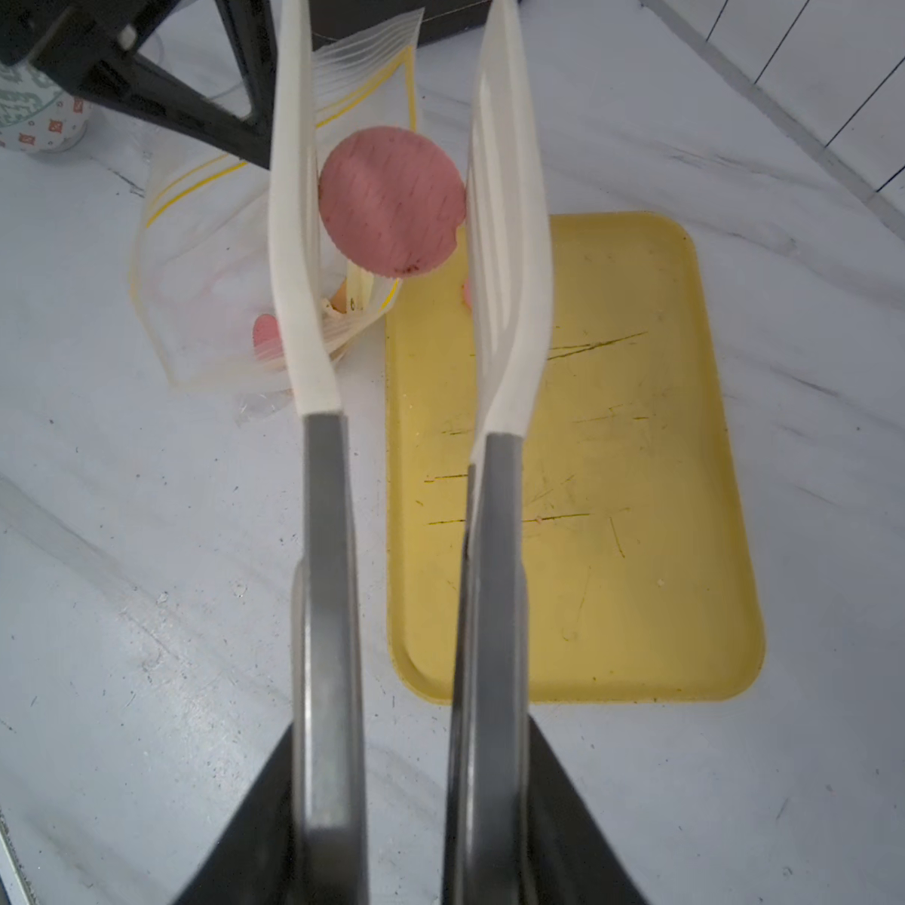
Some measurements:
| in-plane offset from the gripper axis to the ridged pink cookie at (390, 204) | 7mm to the left, 83mm up. |
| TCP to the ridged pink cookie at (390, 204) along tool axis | 83mm. |
